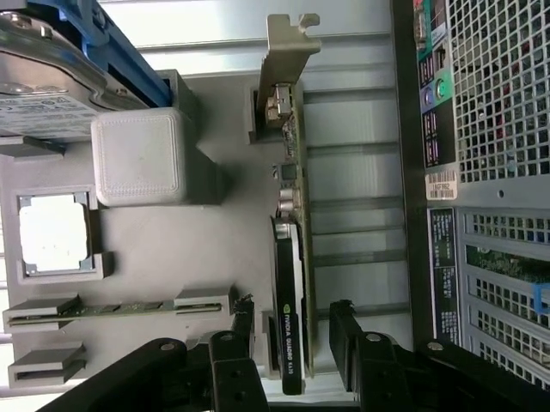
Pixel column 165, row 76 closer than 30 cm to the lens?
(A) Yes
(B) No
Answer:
A
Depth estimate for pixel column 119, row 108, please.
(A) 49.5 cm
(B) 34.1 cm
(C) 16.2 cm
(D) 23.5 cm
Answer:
C
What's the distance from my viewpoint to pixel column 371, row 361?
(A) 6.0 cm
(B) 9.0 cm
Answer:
B
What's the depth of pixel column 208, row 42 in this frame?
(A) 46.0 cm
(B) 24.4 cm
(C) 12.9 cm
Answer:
B
